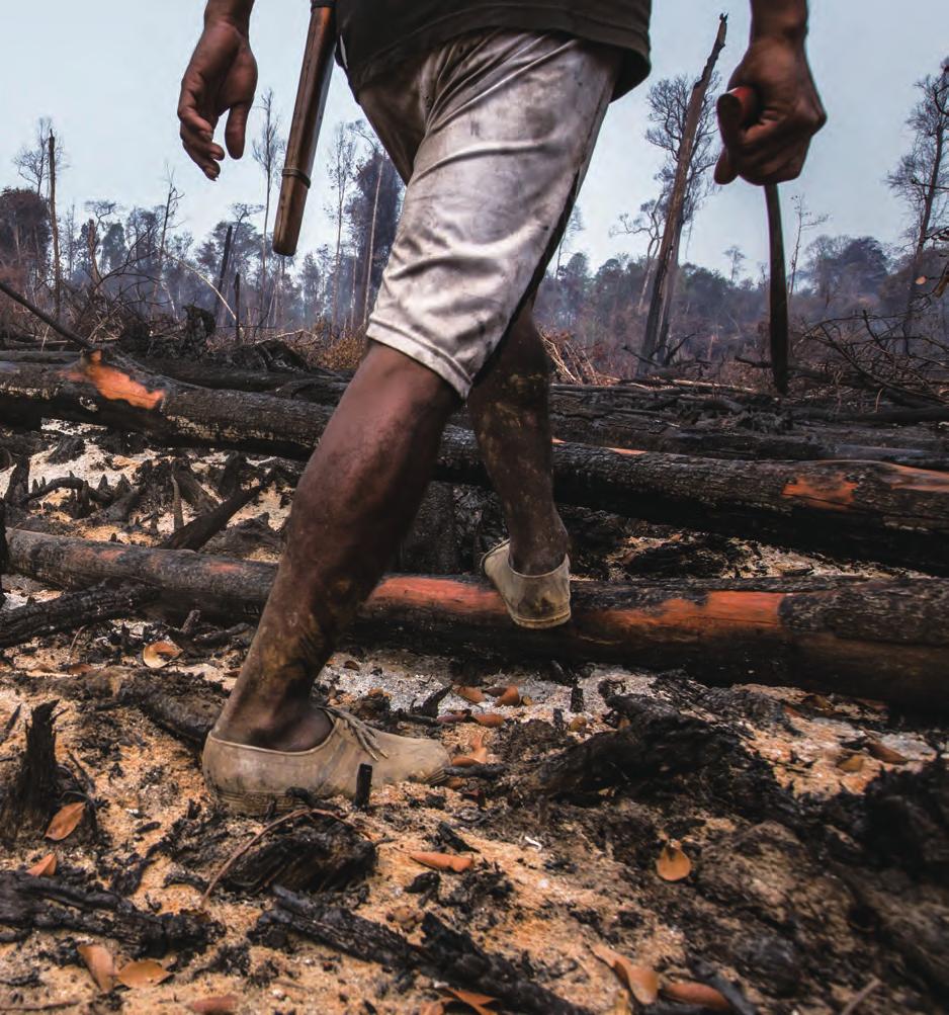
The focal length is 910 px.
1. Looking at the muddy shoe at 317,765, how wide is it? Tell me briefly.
I'd put it at 9.1 cm.
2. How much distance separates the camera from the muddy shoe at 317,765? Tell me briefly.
Depth: 94.2 cm.
